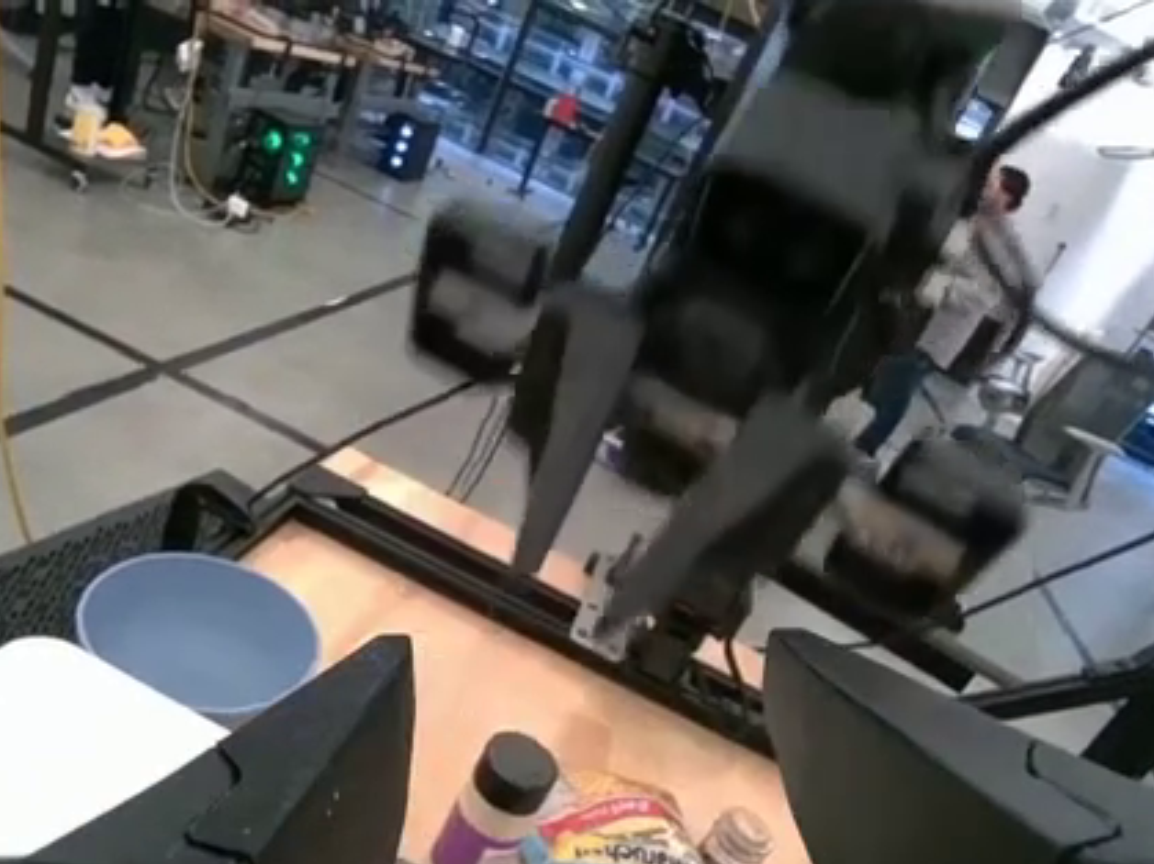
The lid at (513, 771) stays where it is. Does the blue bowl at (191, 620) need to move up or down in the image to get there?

Down

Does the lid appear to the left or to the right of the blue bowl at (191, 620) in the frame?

Right

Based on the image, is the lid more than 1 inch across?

Yes

